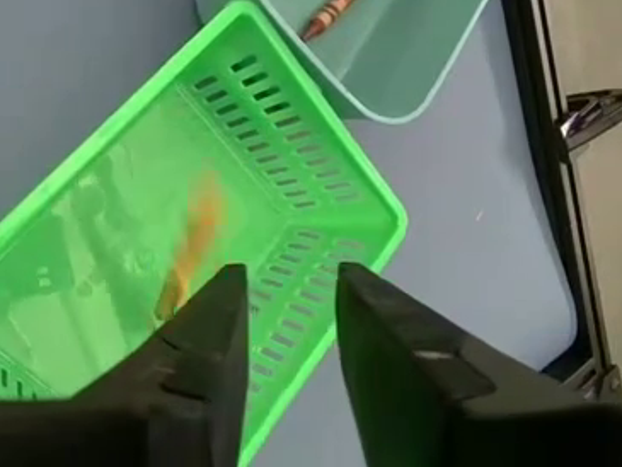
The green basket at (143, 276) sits 8.6 inches from the camera.
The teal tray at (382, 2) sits 11.3 inches from the camera.
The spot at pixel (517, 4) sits 13.7 inches from the camera.
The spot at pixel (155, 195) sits 8.7 inches from the camera.
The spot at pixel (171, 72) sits 6.5 inches from the camera.
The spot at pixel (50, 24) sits 7.6 inches from the camera.
